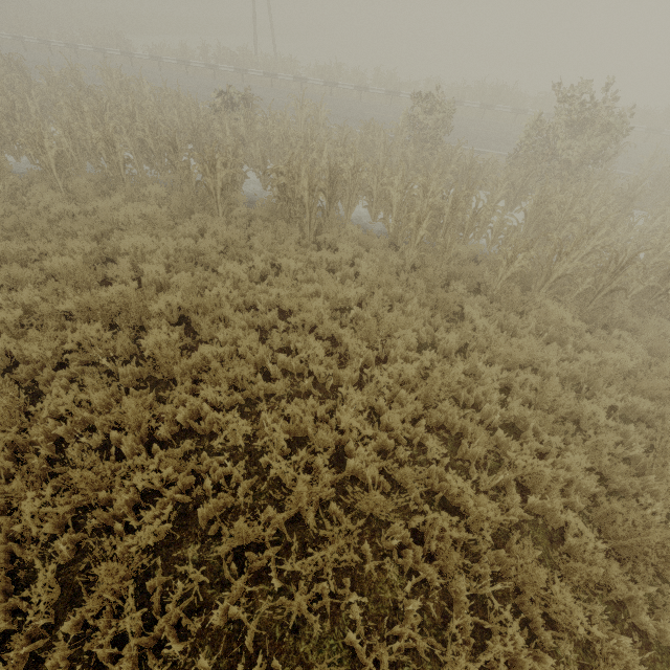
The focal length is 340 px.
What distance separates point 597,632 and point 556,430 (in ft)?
9.13

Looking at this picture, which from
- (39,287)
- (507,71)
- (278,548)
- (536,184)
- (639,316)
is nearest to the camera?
(278,548)

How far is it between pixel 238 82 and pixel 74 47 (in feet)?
37.2

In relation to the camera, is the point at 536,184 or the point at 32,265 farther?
the point at 536,184

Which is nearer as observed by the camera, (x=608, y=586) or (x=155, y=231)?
(x=608, y=586)

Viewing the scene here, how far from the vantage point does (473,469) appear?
15.5 ft

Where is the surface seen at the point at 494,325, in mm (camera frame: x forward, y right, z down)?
(6777, 3230, -201)

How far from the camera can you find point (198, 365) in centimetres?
552

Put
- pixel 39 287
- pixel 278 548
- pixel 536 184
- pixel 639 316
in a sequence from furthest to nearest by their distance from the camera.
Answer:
pixel 536 184
pixel 639 316
pixel 39 287
pixel 278 548

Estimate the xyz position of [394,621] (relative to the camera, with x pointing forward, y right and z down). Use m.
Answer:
(3.60, 0.64, 3.08)

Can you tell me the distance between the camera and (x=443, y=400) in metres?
5.66

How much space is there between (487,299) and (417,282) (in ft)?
6.30

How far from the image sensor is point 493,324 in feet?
22.2

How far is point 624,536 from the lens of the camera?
4.28 meters

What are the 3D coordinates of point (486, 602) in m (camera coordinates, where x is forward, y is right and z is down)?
(3.79, 1.71, 3.03)

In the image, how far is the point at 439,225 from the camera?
9.03m

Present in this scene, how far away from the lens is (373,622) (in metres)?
3.58

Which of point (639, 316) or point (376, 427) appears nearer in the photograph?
point (376, 427)

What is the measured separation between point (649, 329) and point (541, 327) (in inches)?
91.0

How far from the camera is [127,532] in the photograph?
3951 mm

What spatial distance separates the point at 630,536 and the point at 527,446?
4.72 ft
